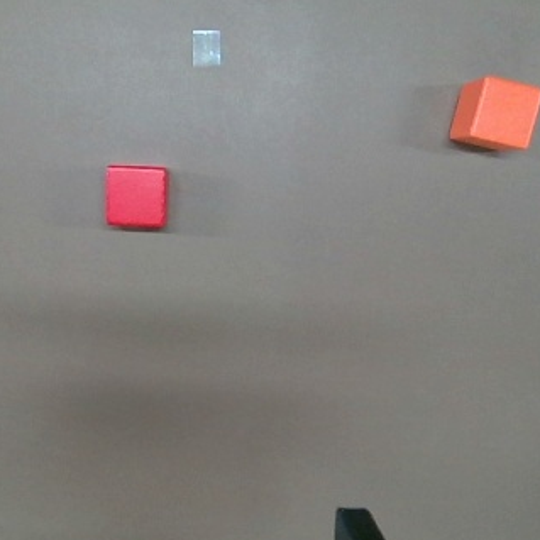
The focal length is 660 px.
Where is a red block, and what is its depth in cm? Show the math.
Location: (136, 190)
Edges: (105, 196), (166, 196)
Size in pixels = 166 - 105 = 61 px
Real size ≈ 5.0 cm
Distance = focal length · real size / size in pixels = 660 · 5.0 / 61 = 54.1 cm
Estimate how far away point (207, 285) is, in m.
0.599
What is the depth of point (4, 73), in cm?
56.5
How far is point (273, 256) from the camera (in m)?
0.593
